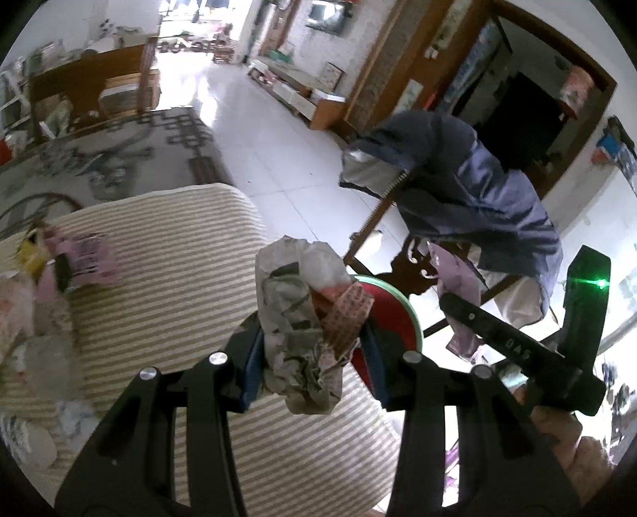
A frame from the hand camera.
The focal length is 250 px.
[INFO] camera range to point column 385, row 67: 174 cm
[INFO] farther one between point column 254, row 230 and point column 191, row 145: Point column 191, row 145
[INFO] point column 467, row 218 z distance from camera: 44 cm
